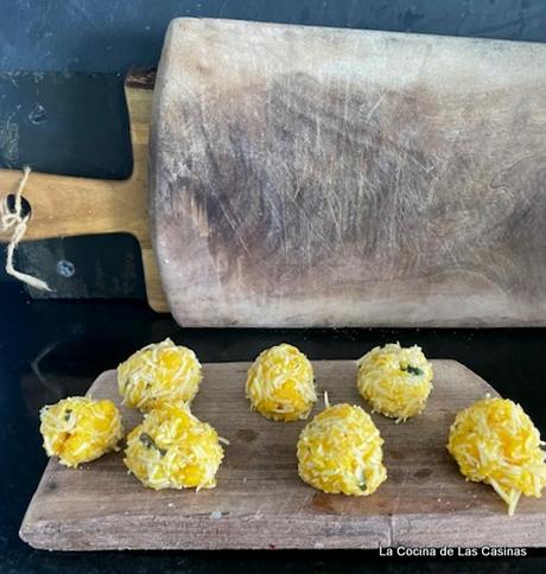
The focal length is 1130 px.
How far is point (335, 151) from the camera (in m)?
0.58
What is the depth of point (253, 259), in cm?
59.9
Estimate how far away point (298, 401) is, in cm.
52.2
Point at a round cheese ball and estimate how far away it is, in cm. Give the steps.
Location: (173, 450)
Opposite edges: (127, 440), (221, 460)
Size in pixels = √((221 - 127)² + (460 - 440)²) = 96 px
Actual size ≈ 4.1 cm
Depth = focal length × actual size / size in pixels = 1130 × 4.1 / 96 = 48.3 cm
